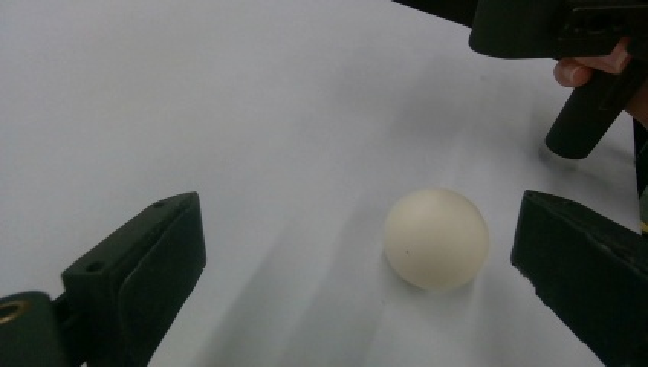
What is the distance between the camera and the ball at (436, 237)?
About 118 mm from the camera.

What is the distance between the camera and the point at (291, 52)?
About 248 mm from the camera.

What is the distance between the camera and the point at (323, 250)?
About 149 mm from the camera.

What is the distance between the camera and the point at (425, 213)?
About 123 mm from the camera.

What is the distance between the camera and the point at (210, 121)?
About 189 mm from the camera.

What is the distance between the camera and the point at (126, 40)?
About 228 mm from the camera.

